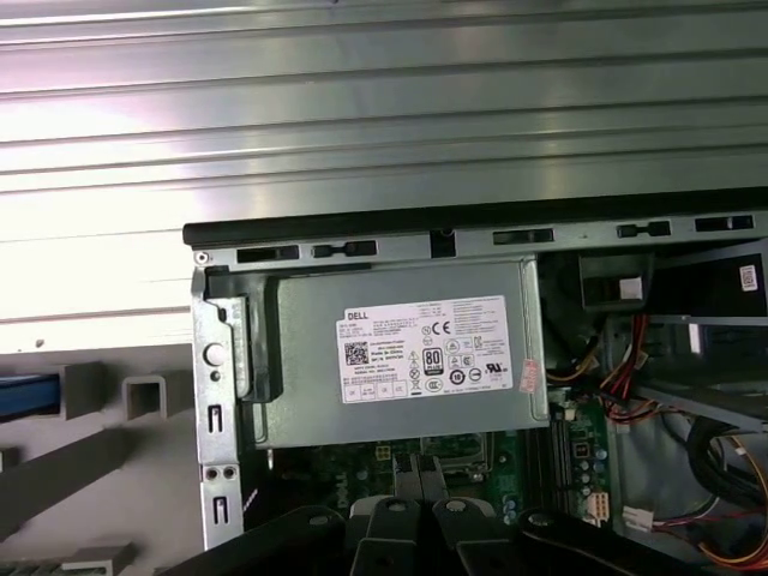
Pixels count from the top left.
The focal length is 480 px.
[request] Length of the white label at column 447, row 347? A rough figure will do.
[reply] 3 in
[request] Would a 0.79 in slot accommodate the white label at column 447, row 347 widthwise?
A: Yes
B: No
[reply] B
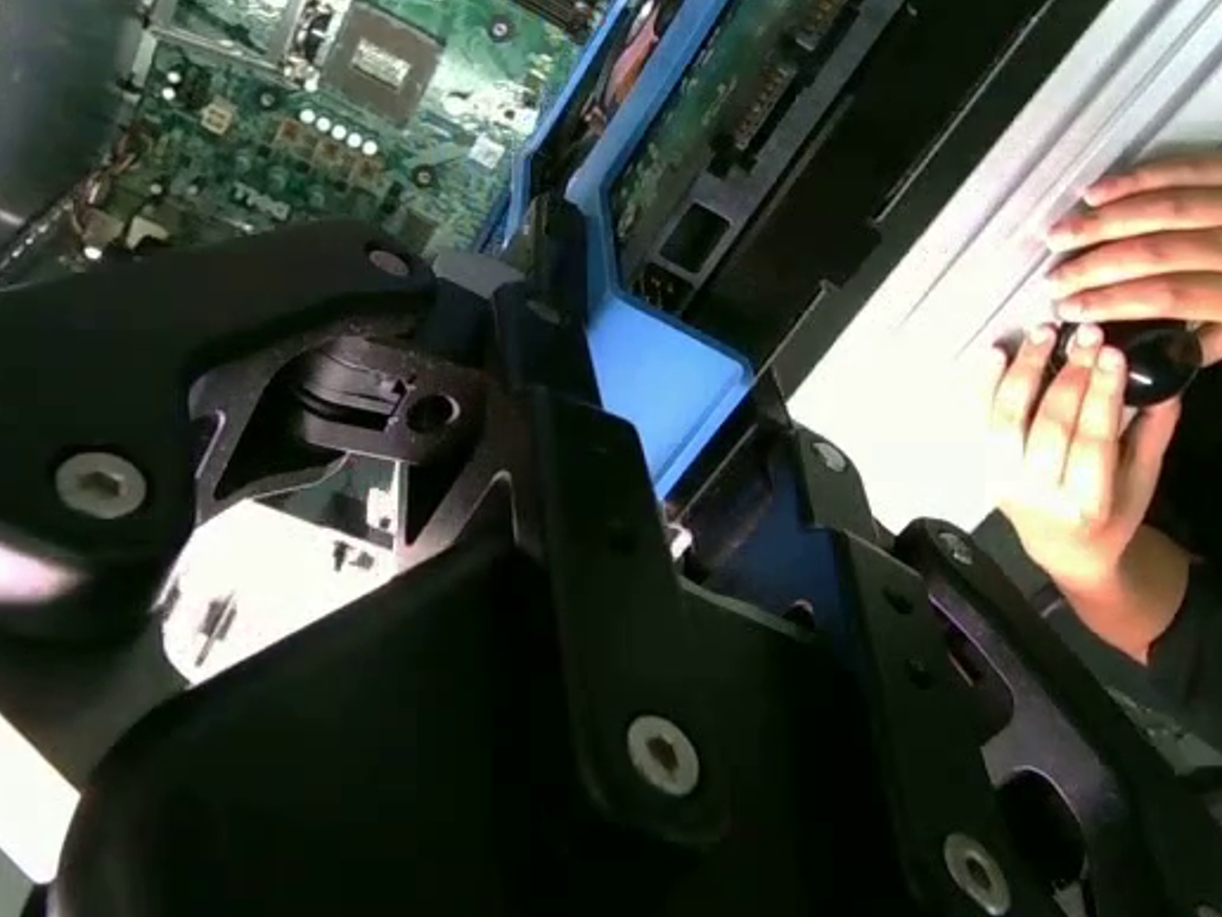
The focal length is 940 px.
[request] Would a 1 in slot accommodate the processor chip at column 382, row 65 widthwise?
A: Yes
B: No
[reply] B
